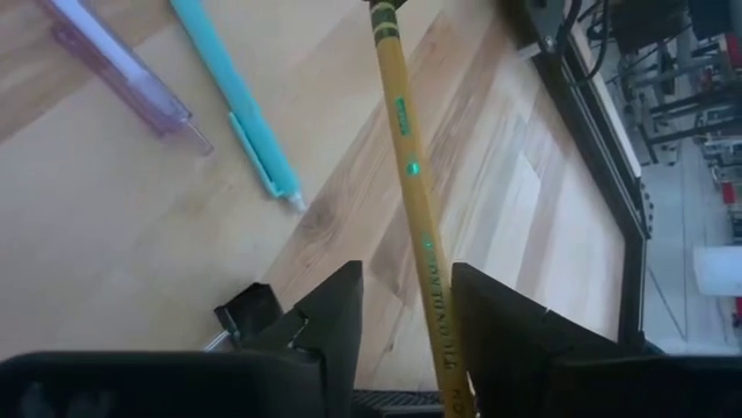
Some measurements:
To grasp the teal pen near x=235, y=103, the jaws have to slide left.
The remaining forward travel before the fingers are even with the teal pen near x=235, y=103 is 2.2 in.
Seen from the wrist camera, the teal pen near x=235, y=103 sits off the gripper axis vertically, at 1.7 in up.
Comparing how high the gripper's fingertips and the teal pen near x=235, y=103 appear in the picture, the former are lower.
